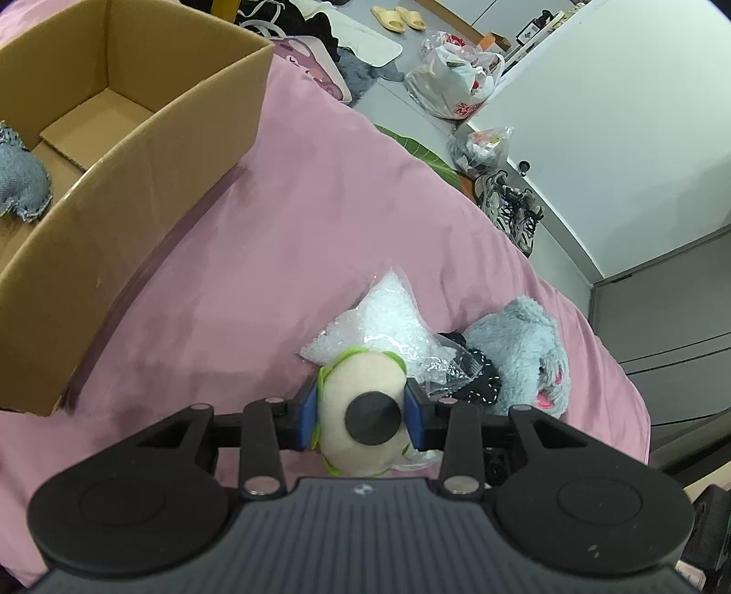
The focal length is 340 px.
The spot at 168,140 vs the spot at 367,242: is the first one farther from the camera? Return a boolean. false
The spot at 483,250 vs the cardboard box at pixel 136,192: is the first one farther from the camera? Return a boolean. true
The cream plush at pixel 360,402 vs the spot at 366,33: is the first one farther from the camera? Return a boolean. false
